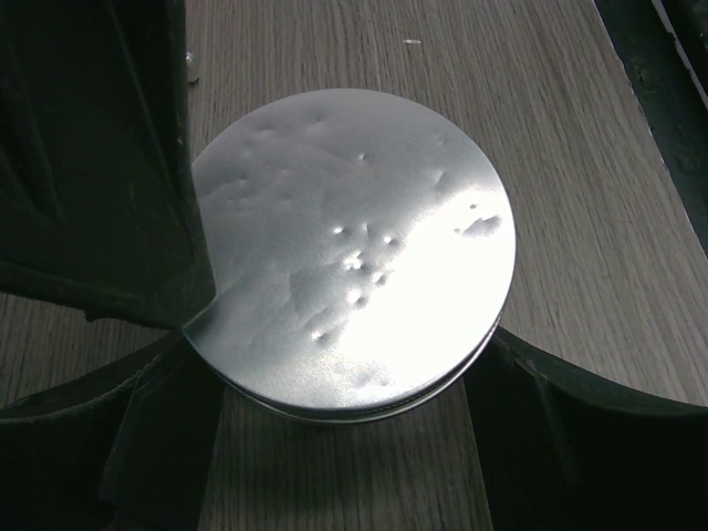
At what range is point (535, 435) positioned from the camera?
88 mm

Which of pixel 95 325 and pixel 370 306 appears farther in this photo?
pixel 95 325

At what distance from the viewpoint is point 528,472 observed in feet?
0.302

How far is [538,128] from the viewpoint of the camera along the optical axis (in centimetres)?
19.1

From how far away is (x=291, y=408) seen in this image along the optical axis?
0.088 m

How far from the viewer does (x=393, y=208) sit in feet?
0.329

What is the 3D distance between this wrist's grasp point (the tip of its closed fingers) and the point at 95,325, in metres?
0.097

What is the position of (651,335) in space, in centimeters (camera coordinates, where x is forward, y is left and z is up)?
(15.3, -10.6, -2.4)

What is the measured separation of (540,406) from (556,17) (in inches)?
8.42

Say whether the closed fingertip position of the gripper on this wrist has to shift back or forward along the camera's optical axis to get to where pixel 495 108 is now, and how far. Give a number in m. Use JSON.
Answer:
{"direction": "forward", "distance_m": 0.047}

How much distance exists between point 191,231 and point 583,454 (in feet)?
0.264

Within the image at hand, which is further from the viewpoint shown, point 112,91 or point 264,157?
point 264,157

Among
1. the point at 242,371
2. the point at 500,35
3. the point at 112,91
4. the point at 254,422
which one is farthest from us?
the point at 500,35

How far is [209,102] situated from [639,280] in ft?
0.655

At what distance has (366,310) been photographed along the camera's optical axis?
0.302 feet

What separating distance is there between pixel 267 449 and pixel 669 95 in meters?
0.245

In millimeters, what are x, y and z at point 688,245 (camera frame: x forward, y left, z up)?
(166, -129, 9)

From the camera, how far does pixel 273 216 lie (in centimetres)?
10.1

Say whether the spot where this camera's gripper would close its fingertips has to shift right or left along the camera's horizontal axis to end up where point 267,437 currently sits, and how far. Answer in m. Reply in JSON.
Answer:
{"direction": "left", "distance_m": 0.026}

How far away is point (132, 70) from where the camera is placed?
0.064 m

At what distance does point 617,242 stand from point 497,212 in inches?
3.85

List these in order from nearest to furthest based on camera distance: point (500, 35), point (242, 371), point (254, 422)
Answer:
1. point (242, 371)
2. point (254, 422)
3. point (500, 35)

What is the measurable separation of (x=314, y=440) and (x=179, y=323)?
76 millimetres

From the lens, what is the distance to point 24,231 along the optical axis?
5.7 cm

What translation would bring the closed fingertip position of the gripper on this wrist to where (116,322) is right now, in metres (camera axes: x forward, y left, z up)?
(0.016, 0.088, -0.003)

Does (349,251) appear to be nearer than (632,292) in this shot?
Yes

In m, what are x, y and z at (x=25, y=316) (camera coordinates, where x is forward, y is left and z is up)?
(0.167, 0.128, -0.019)
